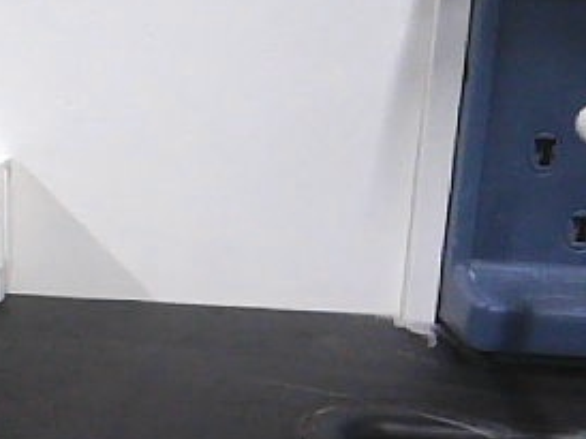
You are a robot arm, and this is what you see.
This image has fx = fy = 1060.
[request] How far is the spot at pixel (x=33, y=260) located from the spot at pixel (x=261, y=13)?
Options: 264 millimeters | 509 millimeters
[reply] 264 millimeters
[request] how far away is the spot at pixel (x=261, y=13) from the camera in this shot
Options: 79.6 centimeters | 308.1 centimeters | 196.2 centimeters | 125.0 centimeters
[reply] 79.6 centimeters
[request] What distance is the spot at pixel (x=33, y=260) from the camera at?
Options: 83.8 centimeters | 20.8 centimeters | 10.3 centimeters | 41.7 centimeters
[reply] 83.8 centimeters
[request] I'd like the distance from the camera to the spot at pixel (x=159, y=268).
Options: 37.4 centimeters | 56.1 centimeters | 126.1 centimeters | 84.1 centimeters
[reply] 84.1 centimeters
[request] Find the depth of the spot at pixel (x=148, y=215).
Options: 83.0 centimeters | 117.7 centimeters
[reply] 83.0 centimeters
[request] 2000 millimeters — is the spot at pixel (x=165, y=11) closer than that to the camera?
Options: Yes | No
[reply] Yes
